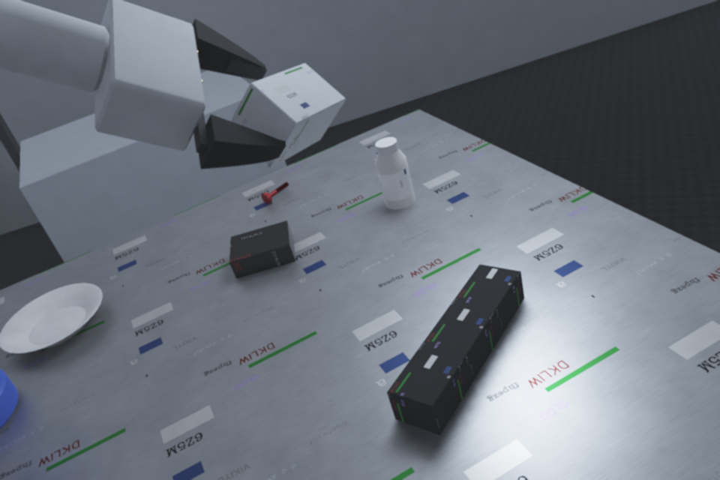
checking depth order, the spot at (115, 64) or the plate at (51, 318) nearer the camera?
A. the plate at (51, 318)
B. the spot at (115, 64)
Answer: B
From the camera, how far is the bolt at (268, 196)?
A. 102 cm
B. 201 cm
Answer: A
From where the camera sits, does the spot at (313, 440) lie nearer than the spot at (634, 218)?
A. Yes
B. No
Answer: A
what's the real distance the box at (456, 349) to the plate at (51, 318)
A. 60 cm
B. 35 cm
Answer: A
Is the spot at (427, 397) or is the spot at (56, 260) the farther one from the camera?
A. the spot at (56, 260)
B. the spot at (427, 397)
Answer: A
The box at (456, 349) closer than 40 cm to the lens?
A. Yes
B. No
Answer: B
